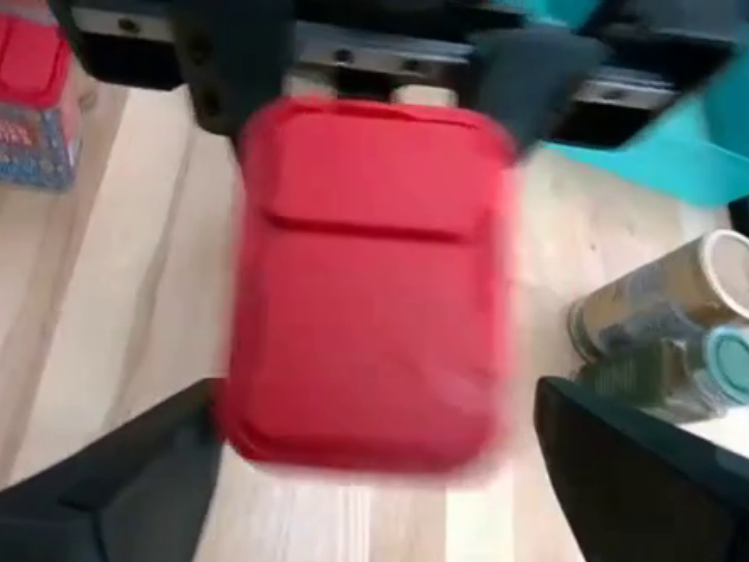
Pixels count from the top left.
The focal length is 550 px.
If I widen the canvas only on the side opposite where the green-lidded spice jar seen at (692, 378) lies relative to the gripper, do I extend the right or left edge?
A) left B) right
A
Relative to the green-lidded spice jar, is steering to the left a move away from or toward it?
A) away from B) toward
A
